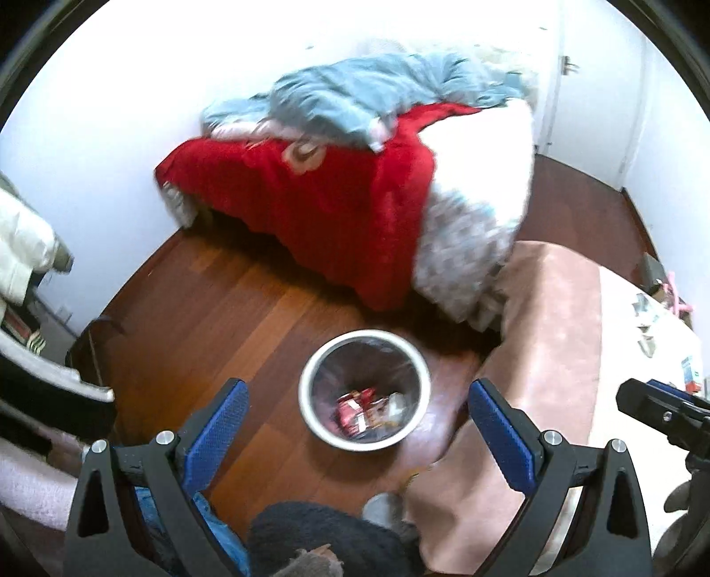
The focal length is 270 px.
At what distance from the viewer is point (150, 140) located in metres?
0.892

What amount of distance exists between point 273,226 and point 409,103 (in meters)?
0.745

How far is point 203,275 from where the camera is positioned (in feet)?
3.727

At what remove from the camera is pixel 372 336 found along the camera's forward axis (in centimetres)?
57.5

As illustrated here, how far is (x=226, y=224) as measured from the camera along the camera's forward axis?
1.360 m

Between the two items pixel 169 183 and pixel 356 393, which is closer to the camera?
pixel 356 393

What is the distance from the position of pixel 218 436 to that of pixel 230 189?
3.448ft

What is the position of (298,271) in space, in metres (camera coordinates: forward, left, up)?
(1.089, 0.236, 0.117)

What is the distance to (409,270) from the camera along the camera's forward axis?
705mm

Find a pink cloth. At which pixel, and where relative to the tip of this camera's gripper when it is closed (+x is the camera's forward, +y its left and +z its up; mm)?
(550,337), offset (216, -306, -24)

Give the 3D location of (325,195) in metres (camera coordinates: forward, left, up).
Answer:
(0.685, 0.082, 0.278)

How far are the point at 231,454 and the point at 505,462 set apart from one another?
33.04 inches

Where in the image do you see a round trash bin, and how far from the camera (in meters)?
(306,391), 0.511 meters

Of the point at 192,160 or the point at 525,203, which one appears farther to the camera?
the point at 192,160

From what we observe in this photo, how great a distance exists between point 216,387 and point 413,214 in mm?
808

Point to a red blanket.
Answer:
(320, 200)

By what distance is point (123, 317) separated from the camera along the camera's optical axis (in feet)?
3.344

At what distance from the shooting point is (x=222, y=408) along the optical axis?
86 millimetres

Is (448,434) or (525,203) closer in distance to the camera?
(525,203)

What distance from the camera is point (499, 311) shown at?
65.7cm
